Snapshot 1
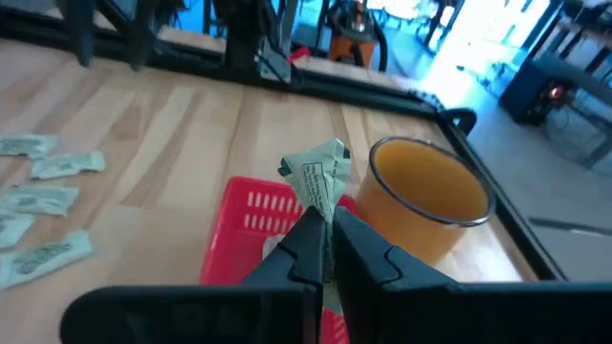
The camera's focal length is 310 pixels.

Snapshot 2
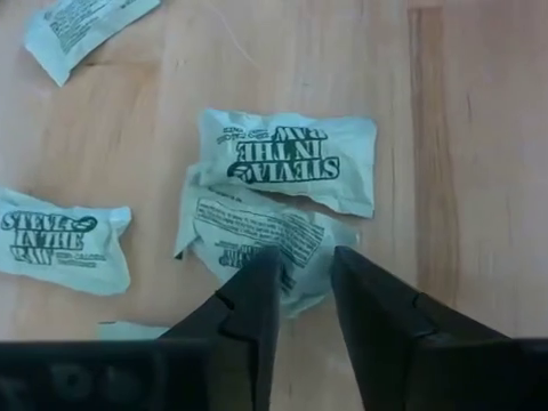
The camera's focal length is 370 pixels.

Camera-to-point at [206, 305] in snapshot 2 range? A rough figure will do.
~3 inches

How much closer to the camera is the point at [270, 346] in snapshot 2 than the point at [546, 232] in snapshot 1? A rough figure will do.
64 inches

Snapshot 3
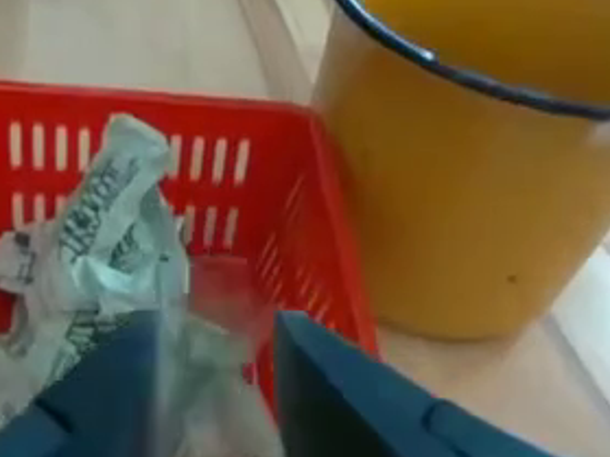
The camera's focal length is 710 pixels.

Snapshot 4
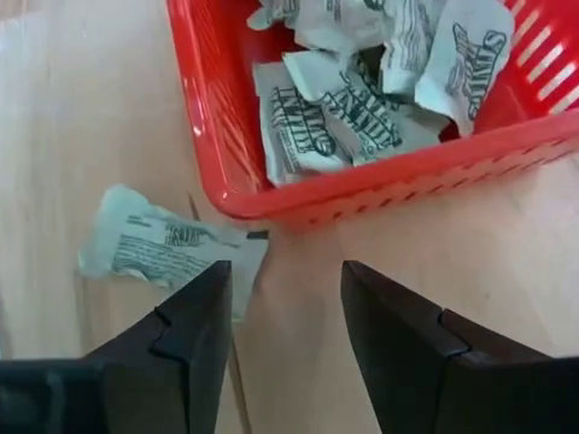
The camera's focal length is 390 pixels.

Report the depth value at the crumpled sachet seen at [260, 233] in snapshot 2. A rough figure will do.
~4 inches

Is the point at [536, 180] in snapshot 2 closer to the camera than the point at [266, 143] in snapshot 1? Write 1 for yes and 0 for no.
1

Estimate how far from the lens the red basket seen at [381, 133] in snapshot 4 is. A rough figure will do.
~5 inches

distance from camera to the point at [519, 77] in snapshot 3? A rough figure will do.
~10 inches

